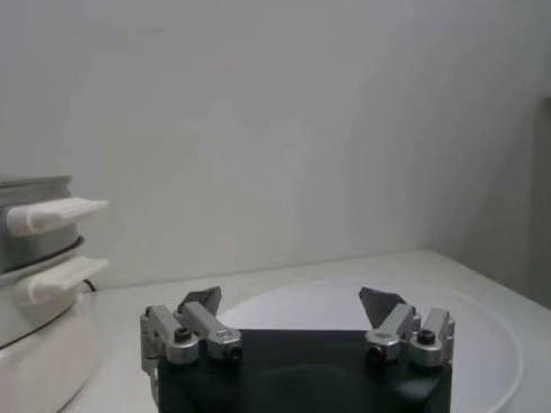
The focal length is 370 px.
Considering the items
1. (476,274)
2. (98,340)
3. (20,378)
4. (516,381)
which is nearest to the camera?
(516,381)

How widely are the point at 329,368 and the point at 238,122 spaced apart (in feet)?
1.94

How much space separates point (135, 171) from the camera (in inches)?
26.92

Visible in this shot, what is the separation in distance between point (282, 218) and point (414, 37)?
416 millimetres

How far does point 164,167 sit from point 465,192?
58.7 cm

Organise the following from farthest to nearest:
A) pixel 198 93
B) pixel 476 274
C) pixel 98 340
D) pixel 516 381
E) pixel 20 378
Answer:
1. pixel 198 93
2. pixel 476 274
3. pixel 98 340
4. pixel 20 378
5. pixel 516 381

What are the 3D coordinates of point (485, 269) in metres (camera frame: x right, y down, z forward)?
(0.434, 0.131, 0.756)

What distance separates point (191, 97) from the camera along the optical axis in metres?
0.67

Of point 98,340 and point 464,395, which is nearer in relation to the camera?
point 464,395

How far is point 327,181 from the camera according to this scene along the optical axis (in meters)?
0.70

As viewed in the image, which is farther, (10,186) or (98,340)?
(98,340)

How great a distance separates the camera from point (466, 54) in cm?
68.8

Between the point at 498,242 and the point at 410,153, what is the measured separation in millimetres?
269

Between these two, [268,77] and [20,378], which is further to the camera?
[268,77]

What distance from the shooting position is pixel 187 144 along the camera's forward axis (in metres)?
0.68

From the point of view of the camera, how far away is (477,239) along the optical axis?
744 mm

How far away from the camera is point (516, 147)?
0.72 m

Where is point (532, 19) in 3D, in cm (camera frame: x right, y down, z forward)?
(48.3, -35.1, 68.7)

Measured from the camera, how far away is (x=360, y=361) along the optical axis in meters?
0.14

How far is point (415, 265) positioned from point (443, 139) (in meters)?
0.25

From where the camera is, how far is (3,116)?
0.66m

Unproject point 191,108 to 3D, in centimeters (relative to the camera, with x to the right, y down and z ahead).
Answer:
(-15.5, -18.0, 67.4)

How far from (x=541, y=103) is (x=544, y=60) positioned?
0.08m
